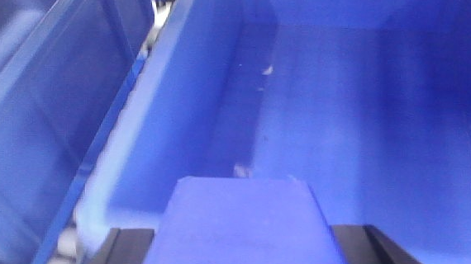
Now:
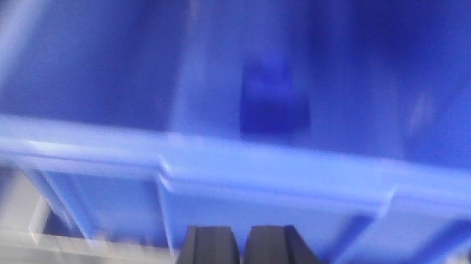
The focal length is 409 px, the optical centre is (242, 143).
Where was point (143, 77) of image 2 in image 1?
[224, 147]
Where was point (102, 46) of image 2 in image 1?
[190, 128]
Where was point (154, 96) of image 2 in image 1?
[233, 165]
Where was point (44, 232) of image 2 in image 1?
out of view
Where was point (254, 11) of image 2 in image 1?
[327, 78]
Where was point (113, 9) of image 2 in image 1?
[200, 93]
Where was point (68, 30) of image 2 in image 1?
[165, 124]
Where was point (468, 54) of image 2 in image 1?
out of view
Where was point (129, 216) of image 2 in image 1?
out of view
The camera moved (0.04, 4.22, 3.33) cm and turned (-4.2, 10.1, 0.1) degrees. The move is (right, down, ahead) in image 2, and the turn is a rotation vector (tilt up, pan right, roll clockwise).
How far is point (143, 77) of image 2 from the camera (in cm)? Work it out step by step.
Same point in image 1: (224, 147)
Lens distortion: small
Without the rotation = (224, 147) rotated by (4.2, -10.1, -0.1) degrees = (150, 117)
Parallax in y = 117 - 77 = 40 px
Pixels from centre = 117 - 143 = -26 px
Depth = (focal length · move down - pixels from centre · move ahead) / parallax = (409 · 4.22 - (-26) · 3.33) / 40 = (1725.98 - (-86.58)) / 40 = 1812.56 / 40 = 45.3 cm
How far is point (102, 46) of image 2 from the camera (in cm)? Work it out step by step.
Same point in image 1: (190, 128)
Lens distortion: small
Without the rotation = (190, 128) rotated by (4.2, -10.1, -0.1) degrees = (114, 97)
Parallax in y = 97 - 46 = 51 px
Pixels from centre = 97 - 143 = -46 px
Depth = (focal length · move down - pixels from centre · move ahead) / parallax = (409 · 4.22 - (-46) · 3.33) / 51 = (1725.98 - (-153.18)) / 51 = 1879.16 / 51 = 36.8 cm
